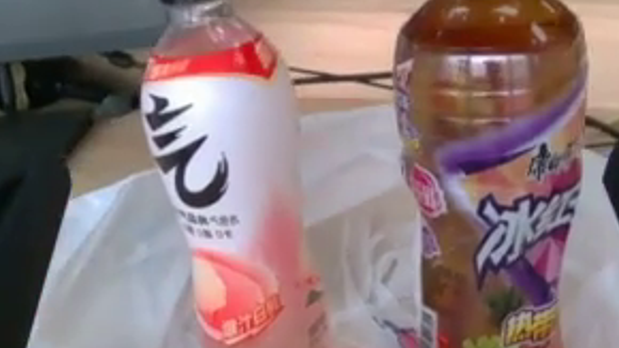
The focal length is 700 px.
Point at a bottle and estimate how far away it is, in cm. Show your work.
Location: (491, 62)
Opposite edges: (406, 180), (579, 180)
Apparent span = 579 - 406 = 173 px
Physical span: about 5.8 cm
Depth = focal length * physical span / apparent span = 700 * 5.8 / 173 = 23.5 cm
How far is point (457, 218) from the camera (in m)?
0.239
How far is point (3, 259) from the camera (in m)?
0.094
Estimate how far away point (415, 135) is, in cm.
23.7
